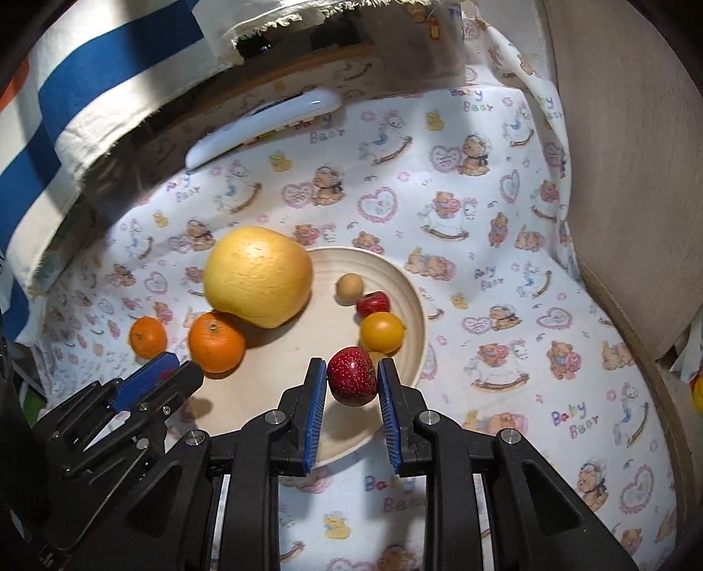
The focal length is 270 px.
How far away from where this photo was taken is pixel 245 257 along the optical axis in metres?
0.17

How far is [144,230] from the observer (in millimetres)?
209

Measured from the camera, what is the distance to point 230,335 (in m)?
0.20

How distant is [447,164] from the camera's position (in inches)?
7.86

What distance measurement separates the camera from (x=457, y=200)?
21.0 cm

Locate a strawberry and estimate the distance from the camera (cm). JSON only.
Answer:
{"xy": [353, 381], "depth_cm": 11.2}

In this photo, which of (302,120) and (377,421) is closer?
(377,421)

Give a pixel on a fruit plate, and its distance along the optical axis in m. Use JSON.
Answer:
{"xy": [404, 284], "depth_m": 0.198}

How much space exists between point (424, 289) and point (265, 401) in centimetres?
17.0

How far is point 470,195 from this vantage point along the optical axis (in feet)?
0.68

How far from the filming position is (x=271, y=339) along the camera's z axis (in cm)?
21.9

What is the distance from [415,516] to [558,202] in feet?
0.95

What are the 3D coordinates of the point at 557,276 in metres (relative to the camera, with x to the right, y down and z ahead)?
(0.206, -0.020, 0.212)

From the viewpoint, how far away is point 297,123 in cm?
16.7

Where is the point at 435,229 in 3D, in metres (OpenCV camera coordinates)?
(0.074, -0.059, 0.226)

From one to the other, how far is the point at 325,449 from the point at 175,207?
23.6 cm

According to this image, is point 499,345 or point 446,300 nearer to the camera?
point 499,345

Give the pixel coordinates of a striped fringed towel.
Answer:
(88, 101)

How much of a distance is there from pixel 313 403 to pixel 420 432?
1.43 inches

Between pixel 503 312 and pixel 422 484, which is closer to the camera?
pixel 422 484
